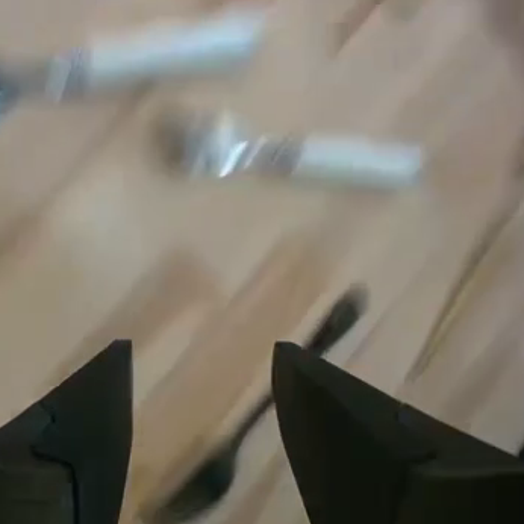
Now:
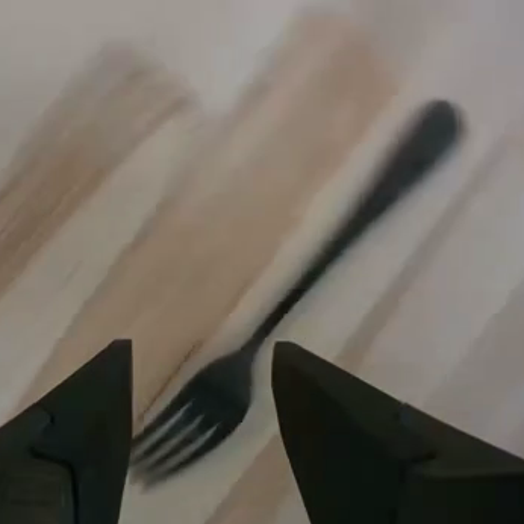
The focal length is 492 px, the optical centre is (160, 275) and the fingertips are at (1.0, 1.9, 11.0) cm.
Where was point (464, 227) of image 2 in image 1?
[362, 364]
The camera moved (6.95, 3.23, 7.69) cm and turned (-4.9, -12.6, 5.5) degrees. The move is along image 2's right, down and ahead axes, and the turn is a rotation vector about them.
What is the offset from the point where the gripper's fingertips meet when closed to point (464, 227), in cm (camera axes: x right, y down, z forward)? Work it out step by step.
Same point in image 1: (362, 364)
Lens distortion: small
Without the rotation = (362, 364) rotated by (4.9, 12.6, -5.5) degrees = (507, 302)
Parallax in y = 302 - 227 = 75 px
Pixels from centre = 302 - 275 = 27 px
Depth = (focal length * move down - pixels from centre * move ahead) / parallax = (492 * 3.23 - 27 * 7.69) / 75 = (1589.16 - 207.63) / 75 = 1381.53 / 75 = 18.4 cm
Right of the camera = (x - centre x) * depth / focal length = (464 - 160) * 18.4 / 492 = 11.4 cm
Down from the camera = (y - centre y) * depth / focal length = (227 - 275) * 18.4 / 492 = -1.8 cm
From the fingertips = (right, down, depth) - fingertips = (11.4, -1.8, 18.4) - (1.0, 1.9, 11.0) = (10.4, -3.7, 7.4) cm
Between the fingers? no
